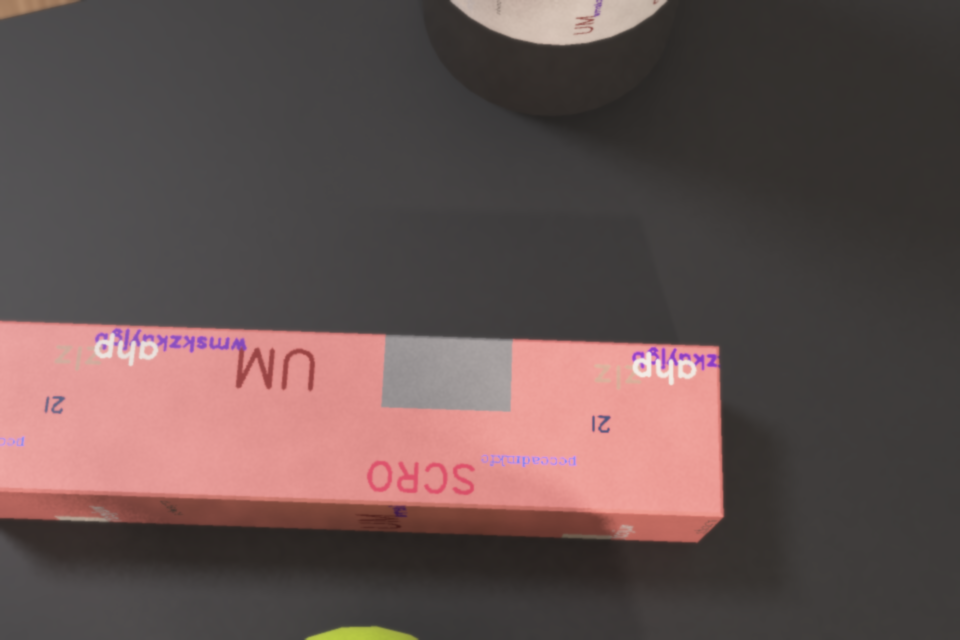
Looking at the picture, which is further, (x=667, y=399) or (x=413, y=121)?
(x=413, y=121)

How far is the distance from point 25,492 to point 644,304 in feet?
0.556

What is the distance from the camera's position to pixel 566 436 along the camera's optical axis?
12.33 inches

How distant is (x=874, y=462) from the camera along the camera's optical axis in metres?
0.351

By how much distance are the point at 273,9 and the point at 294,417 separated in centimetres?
14.3

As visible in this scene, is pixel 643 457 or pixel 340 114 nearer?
pixel 643 457

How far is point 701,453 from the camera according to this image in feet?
1.024

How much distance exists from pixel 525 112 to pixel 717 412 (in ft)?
0.381

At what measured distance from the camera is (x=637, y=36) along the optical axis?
35.6cm

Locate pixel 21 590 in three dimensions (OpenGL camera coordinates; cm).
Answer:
(-11.9, -7.0, -33.7)

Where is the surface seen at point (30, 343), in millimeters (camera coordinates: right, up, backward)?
(-110, -6, -319)

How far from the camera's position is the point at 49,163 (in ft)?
1.237

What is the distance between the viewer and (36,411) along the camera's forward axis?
31.4 cm

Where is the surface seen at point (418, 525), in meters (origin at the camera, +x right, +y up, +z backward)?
(-0.016, -0.052, -0.333)

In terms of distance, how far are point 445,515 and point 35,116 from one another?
174 millimetres

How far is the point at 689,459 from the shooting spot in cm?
31.2

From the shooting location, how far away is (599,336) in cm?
36.2

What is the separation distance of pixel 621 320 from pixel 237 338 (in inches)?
4.25

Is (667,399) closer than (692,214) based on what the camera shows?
Yes

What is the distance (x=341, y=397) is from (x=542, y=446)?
0.164ft

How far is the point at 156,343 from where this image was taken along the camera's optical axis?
0.320m
